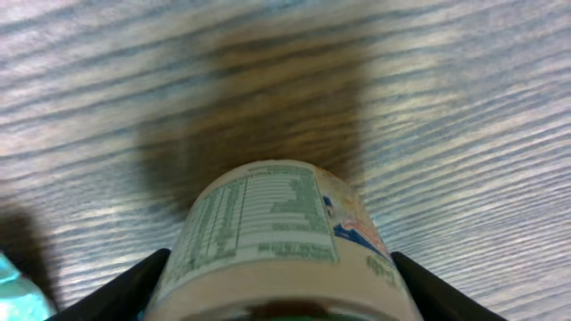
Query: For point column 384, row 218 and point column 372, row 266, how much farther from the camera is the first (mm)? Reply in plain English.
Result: Approximately 49 mm.
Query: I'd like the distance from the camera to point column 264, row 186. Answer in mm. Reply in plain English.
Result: It's roughly 81 mm from the lens.
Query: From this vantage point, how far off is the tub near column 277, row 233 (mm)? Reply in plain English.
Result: The tub near column 277, row 233 sits about 65 mm away.
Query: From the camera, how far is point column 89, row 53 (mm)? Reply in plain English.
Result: Its depth is about 85 mm.
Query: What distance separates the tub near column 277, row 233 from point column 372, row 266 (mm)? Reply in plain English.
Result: I get 22 mm.
